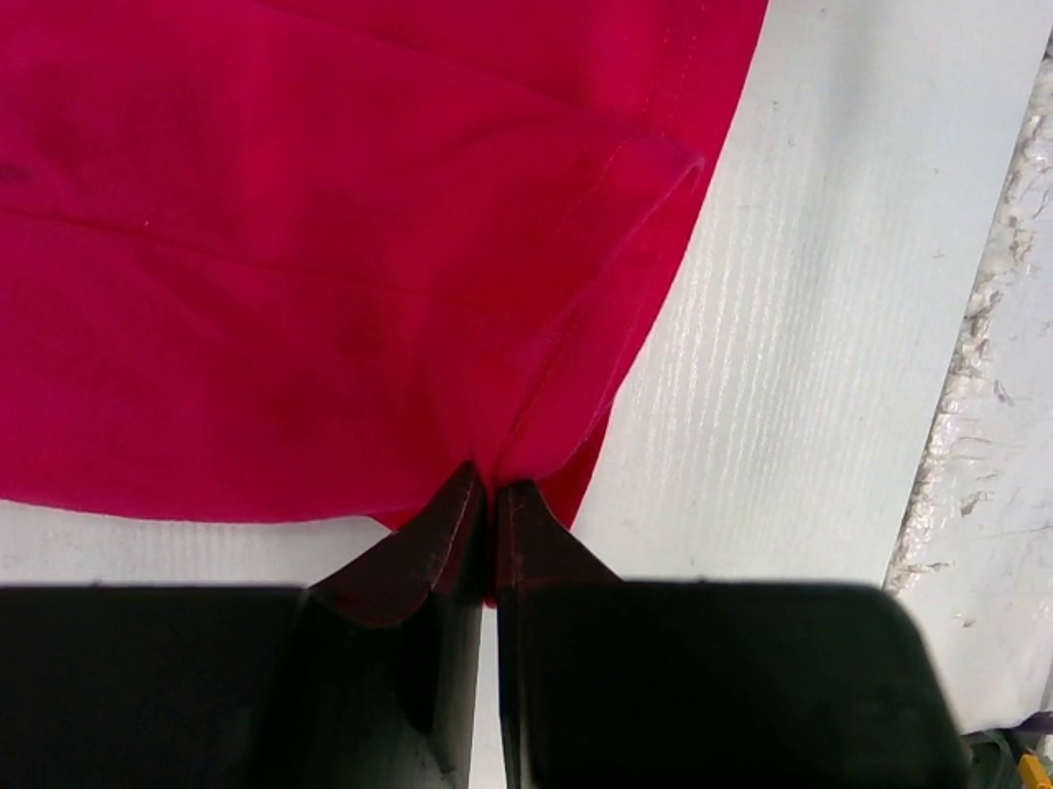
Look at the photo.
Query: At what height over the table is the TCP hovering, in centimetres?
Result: 2.3
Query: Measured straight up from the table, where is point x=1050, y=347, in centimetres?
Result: 0.0
